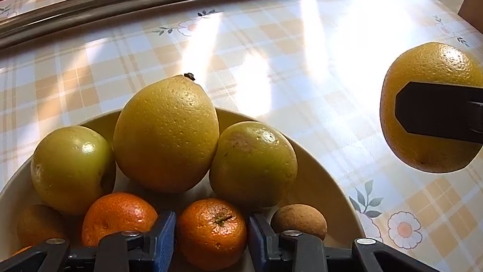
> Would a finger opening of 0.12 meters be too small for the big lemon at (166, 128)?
no
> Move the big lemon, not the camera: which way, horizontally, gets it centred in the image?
right
